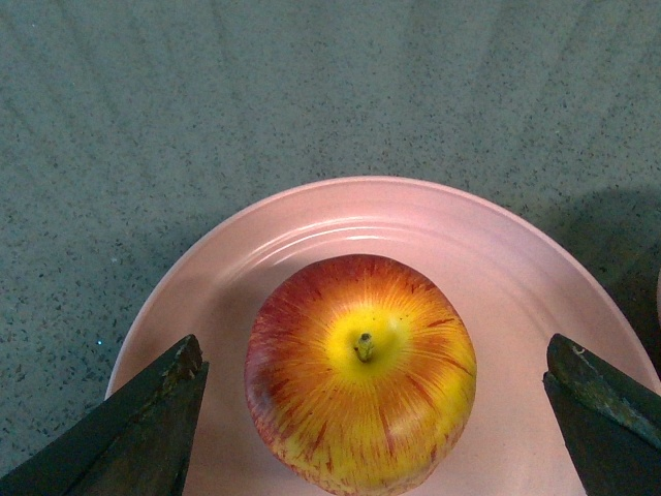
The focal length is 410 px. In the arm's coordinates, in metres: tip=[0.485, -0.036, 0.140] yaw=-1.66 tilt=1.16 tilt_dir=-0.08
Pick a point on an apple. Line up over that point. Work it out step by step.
Apple: pixel (362, 369)
Spot straight below the gripper: (364, 355)
Gap right in the image ≈ -0.001 m
Gap up in the image ≈ -0.003 m
Image right, in the arm's axes = (cos(yaw), sin(yaw)) = (cos(-1.66), sin(-1.66)) = (-0.089, -0.996)
Image up, in the arm's axes = (-sin(yaw), cos(yaw)) = (0.996, -0.089)
Move = gap right × image right + gap up × image up = -0.001 × (-0.089, -0.996) + (-0.003) × (0.996, -0.089) = (-0.003, 0.001) m
Goal = tip + move = (0.485, -0.036) + (-0.003, 0.001) = (0.482, -0.035) m
Distance to move = √((-0.003)² + 0.001²) = 0.003 m
Already lined up (within 0.02 m)? 0.003 < 0.02, so yes
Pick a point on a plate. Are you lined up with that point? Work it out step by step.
Plate: pixel (517, 289)
Spot straight below the gripper: (364, 355)
Gap right in the image ≈ 0.073 m
Gap up in the image ≈ 0.052 m
Image right, in the arm's axes = (cos(yaw), sin(yaw)) = (cos(-1.66), sin(-1.66)) = (-0.089, -0.996)
Image up, in the arm's axes = (-sin(yaw), cos(yaw)) = (0.996, -0.089)
Move = gap right × image right + gap up × image up = 0.073 × (-0.089, -0.996) + 0.052 × (0.996, -0.089) = (0.045, -0.077) m
Goal = tip + move = (0.485, -0.036) + (0.045, -0.077) = (0.530, -0.113) m
Distance to move = √(0.045² + (-0.077)²) = 0.089 m
Lined up (within 0.02 m)? 0.089 ≥ 0.02, so no
